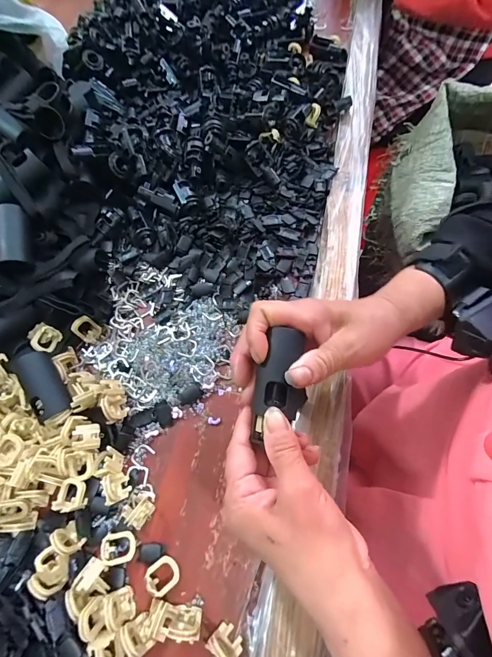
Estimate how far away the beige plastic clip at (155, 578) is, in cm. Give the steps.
Edges: (146, 590), (176, 562)
Actual size ≈ 3.2 cm
Size in the image = √((176 − 146)² + (590 − 562)²) = 41 px
Focal length ≈ 330 px
Depth = focal length × actual size / size in the image = 330 × 3.2 / 41 = 25.8 cm
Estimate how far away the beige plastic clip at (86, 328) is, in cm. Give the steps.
Edges: (74, 320), (99, 340)
Actual size ≈ 3.3 cm
Size in the image = √((99 − 74)² + (340 − 320)²) = 32 px
Depth = focal length × actual size / size in the image = 330 × 3.3 / 32 = 34.0 cm
